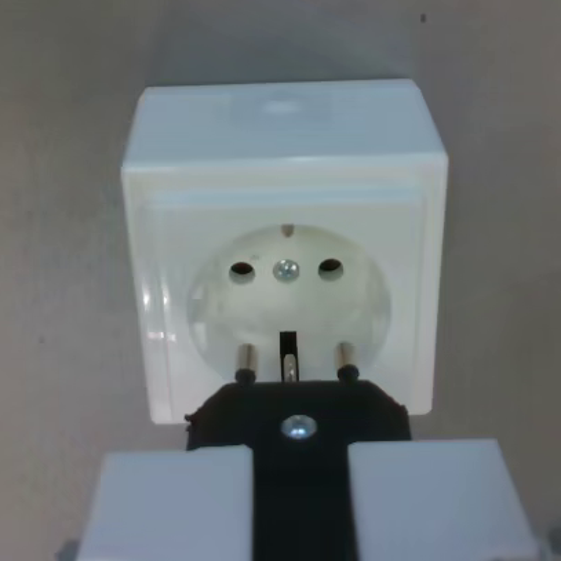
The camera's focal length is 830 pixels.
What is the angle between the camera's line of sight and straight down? approx. 30 deg
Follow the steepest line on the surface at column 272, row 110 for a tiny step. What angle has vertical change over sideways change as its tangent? approx. 88 deg
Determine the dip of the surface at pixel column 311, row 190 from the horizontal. approx. 22 deg
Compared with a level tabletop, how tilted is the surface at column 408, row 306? approx. 5 deg
